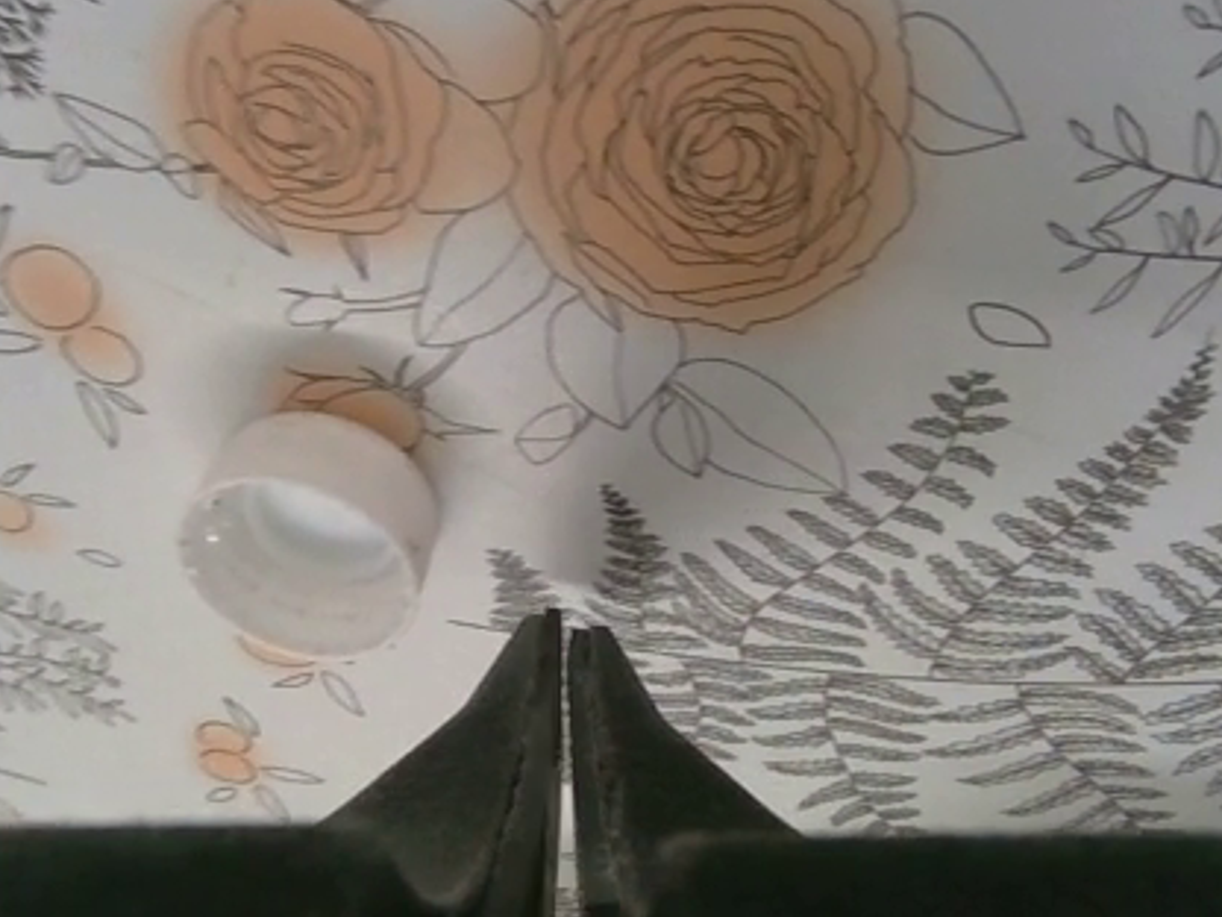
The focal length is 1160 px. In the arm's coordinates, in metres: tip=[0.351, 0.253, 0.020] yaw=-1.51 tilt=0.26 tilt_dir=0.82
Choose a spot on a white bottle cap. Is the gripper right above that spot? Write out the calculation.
White bottle cap: at (309, 530)
Spot straight below the gripper: (578, 595)
Error right in the picture ≈ -0.034 m
Error up in the picture ≈ 0.010 m
Picture right, in the arm's axes = (cos(yaw), sin(yaw)) = (cos(-1.51), sin(-1.51)) = (0.061, -0.998)
Picture up, in the arm's axes = (-sin(yaw), cos(yaw)) = (0.998, 0.061)
Move = error right × picture right + error up × picture up = -0.034 × (0.061, -0.998) + 0.010 × (0.998, 0.061) = (0.008, 0.035) m
Goal = tip + move = (0.351, 0.253) + (0.008, 0.035) = (0.359, 0.288) m
Length of the move = √(0.008² + 0.035²) = 0.036 m
Lined up (within 0.02 m)? 0.036 ≥ 0.02, so no
